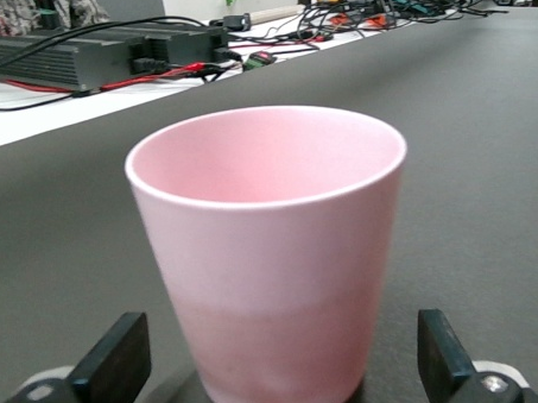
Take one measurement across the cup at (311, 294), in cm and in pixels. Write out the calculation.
Real span: about 9.9 cm
Endpoints: (249, 109), (347, 398)
Span in pixels = sqrt((347 - 249)^2 + (398 - 109)^2) = 305 px
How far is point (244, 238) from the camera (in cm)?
9.9
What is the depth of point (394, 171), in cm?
11.3
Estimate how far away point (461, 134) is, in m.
0.376
